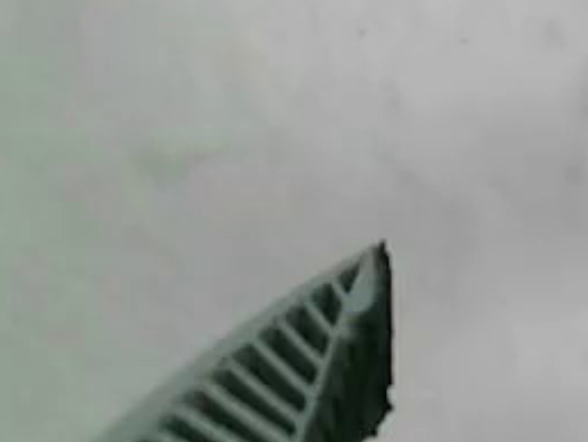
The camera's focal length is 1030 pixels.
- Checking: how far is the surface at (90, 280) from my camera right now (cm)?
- 19.7 cm
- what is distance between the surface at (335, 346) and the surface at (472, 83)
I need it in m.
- 0.083 m
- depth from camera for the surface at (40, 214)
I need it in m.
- 0.201 m
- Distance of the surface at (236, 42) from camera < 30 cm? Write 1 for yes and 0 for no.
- 1
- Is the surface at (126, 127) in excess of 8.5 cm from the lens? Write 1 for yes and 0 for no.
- 1
